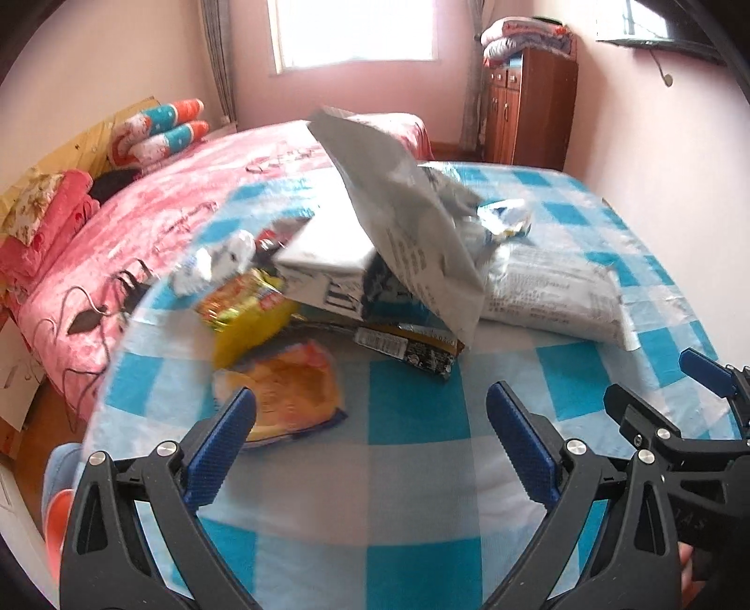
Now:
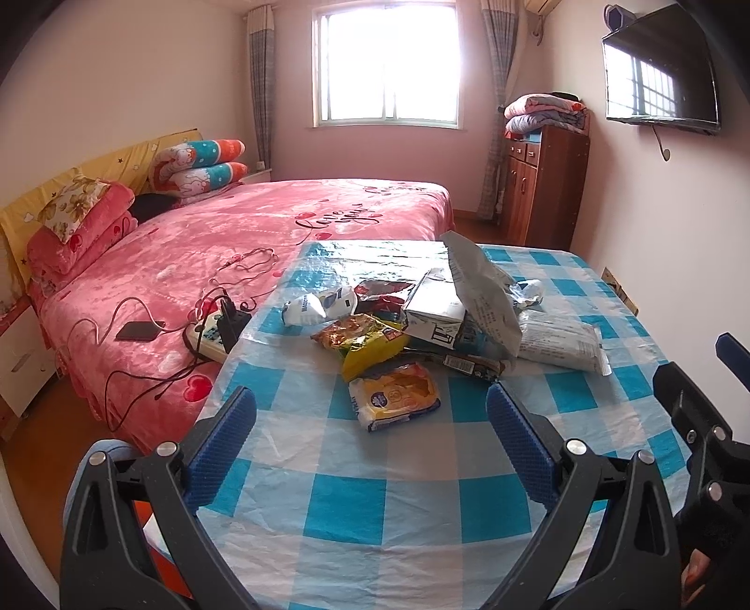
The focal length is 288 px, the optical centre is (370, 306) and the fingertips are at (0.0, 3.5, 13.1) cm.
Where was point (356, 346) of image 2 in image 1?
[223, 323]
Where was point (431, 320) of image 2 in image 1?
[321, 273]
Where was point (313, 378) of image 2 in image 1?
[188, 369]
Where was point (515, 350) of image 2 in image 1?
[468, 318]
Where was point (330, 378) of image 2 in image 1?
[206, 369]
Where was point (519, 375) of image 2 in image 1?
[493, 352]
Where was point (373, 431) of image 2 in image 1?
[242, 455]
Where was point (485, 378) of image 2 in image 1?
[427, 366]
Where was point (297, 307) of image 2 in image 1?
[182, 271]
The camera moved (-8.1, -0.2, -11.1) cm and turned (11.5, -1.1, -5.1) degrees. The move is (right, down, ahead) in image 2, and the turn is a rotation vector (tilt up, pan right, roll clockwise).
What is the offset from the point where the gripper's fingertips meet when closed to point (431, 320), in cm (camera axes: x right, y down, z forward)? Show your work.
Match in image 1: (321, 273)
Lens distortion: small
Corrected for the turn = (321, 273) rotated by (-11.5, 1.1, 5.1) degrees = (327, 327)
Shift in x = 327 − 431 = -104 px
Pixels from centre = 327 − 370 = -43 px
Depth = (focal length × move right − pixels from centre × move ahead) ÷ shift = (288 × (-8.1) − (-43) × (-11.1)) ÷ (-104) = (-2332.8 − 477.3) ÷ (-104) = -2810.1 ÷ (-104) = 27.0 cm
Right of the camera = (x − centre x) × depth ÷ focal length = (431 − 370) × 27.0 ÷ 288 = 5.7 cm
Down from the camera = (y − centre y) × depth ÷ focal length = (320 − 306) × 27.0 ÷ 288 = 1.3 cm
From the fingertips = (right, down, depth) − fingertips = (5.7, 1.3, 27.0) − (0.0, 3.5, 13.1) = (5.7, -2.2, 13.9) cm
If I closed now, would that point be between the fingertips? no
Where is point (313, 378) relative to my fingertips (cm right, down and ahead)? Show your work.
Match in image 1: (188, 369)
Lens distortion: too large to triangulate
Depth by eye ≈ 28.6 cm
Right of the camera ≈ -5.9 cm
Down from the camera ≈ 7.4 cm
From the fingertips = (right, down, depth) − fingertips = (-5.9, 7.4, 28.6) − (0.0, 3.5, 13.1) = (-5.9, 3.9, 15.5) cm
If I closed now, would that point be between the fingertips? no
